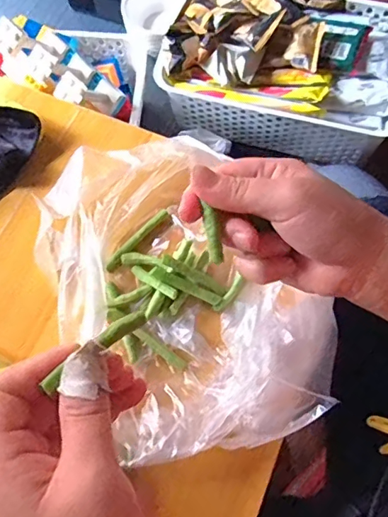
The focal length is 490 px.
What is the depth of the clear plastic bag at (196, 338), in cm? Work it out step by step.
Edges: (179, 136), (179, 459)
Actual span ≈ 26.4 cm
Span in pixels = 459 - 136 = 323 px
Distance from the camera = focal length × actual span / span in pixels = 490 × 26.4 / 323 = 40.0 cm
